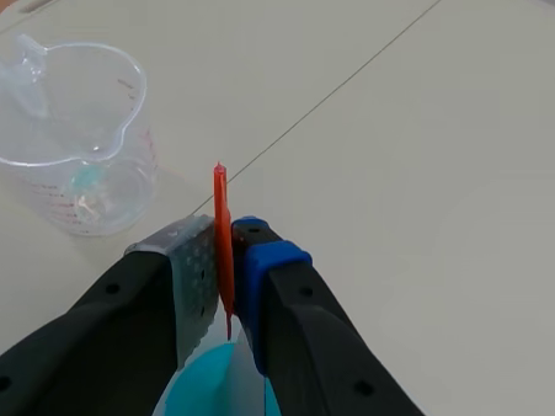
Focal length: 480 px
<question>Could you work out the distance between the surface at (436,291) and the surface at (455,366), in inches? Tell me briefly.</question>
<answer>The distance is about 1.8 inches.</answer>
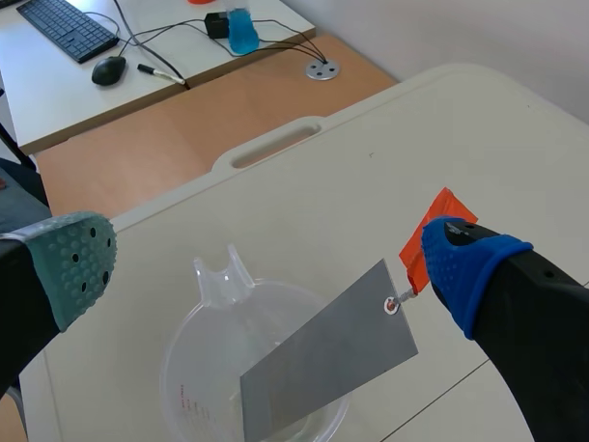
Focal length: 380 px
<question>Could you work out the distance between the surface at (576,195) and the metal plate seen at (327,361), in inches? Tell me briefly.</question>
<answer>The distance is about 11.4 inches.</answer>
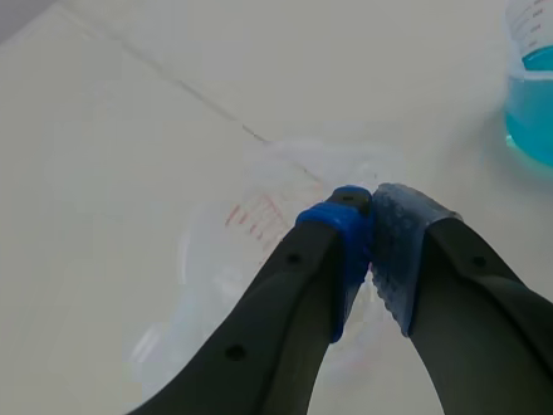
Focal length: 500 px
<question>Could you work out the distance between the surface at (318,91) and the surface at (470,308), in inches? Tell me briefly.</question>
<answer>The distance is about 11.7 inches.</answer>
